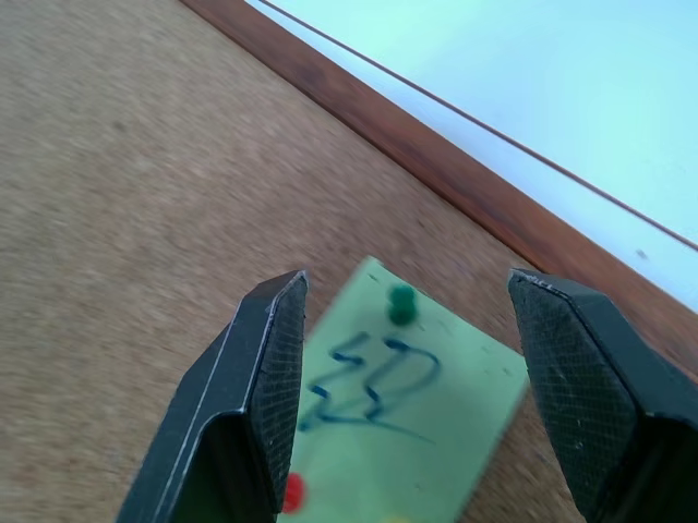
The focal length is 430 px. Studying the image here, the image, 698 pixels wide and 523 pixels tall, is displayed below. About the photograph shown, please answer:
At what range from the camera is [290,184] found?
142 millimetres

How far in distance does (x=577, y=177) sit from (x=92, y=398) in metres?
0.167

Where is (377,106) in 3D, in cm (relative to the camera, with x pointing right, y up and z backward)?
(1.3, 5.6, -15.5)

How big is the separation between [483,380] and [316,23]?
0.539 ft

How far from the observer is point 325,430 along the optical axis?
107 millimetres

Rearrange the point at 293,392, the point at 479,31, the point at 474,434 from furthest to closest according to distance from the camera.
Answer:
the point at 479,31 → the point at 474,434 → the point at 293,392

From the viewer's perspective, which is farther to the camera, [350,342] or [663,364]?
[350,342]

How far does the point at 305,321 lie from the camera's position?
12.0cm

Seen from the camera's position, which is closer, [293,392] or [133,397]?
[293,392]

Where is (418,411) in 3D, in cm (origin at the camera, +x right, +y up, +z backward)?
(2.0, -3.9, -10.9)

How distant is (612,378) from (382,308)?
6.7cm

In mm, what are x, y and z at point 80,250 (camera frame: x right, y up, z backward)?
(-80, 3, -130)

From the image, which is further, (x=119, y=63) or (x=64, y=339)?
(x=119, y=63)

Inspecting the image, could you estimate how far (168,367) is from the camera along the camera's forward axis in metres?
0.114

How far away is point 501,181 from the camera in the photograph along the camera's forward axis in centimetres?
14.0

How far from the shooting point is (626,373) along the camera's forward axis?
61 mm

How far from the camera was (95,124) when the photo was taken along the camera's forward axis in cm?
15.3

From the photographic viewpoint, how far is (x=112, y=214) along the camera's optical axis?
0.445 ft

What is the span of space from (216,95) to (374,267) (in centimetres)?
9.2

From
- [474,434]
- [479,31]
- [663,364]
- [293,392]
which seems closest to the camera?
[663,364]

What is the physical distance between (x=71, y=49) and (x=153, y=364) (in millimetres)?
140

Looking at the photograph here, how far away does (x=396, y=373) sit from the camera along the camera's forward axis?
114 millimetres

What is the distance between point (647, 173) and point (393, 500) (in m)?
0.141
